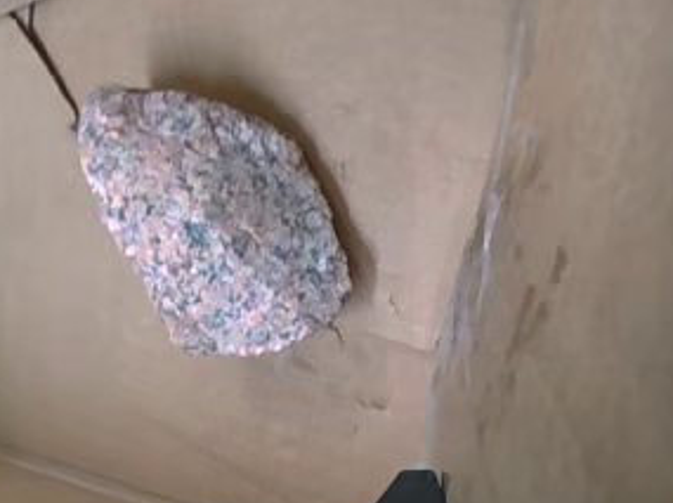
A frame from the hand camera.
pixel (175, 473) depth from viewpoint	30.6 cm
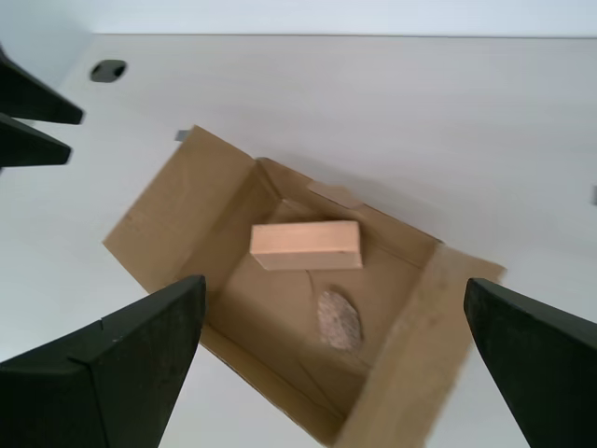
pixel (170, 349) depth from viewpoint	8.3 cm
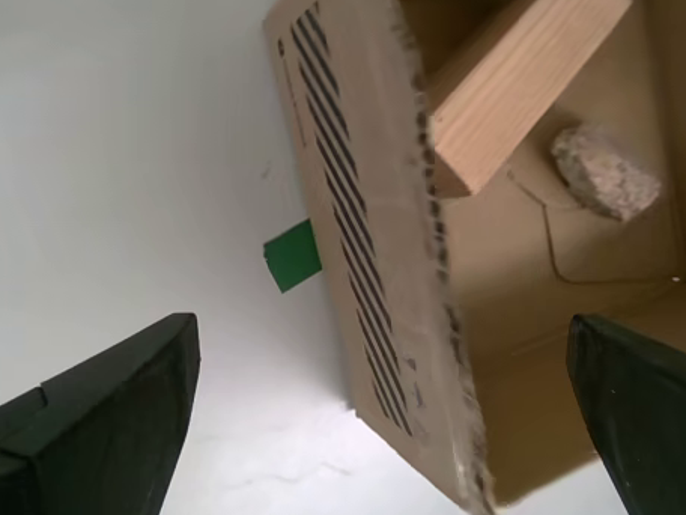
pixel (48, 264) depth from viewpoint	28.4 cm
